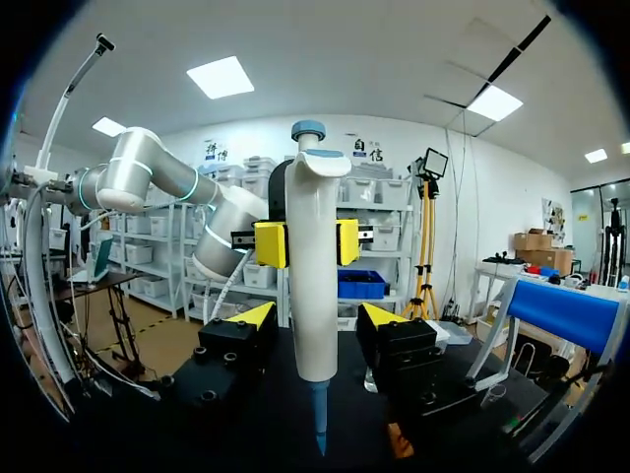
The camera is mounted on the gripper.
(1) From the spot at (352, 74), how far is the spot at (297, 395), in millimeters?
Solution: 2292 millimeters
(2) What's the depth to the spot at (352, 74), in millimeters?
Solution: 1599 millimeters
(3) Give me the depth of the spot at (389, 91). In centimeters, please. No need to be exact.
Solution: 179 centimeters
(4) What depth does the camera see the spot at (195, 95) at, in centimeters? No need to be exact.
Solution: 174 centimeters
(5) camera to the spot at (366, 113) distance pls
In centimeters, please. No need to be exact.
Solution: 231 centimeters
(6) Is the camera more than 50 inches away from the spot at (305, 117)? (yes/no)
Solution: Yes
